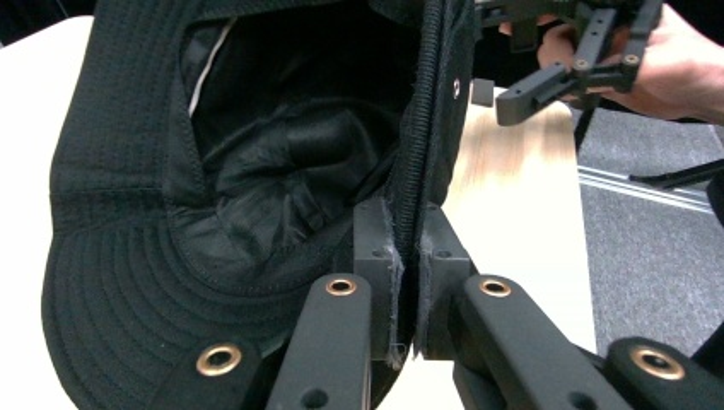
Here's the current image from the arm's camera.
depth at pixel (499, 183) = 28.4 centimetres
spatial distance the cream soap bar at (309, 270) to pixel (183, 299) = not in this picture
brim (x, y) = (135, 296)
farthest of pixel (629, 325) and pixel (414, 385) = pixel (629, 325)
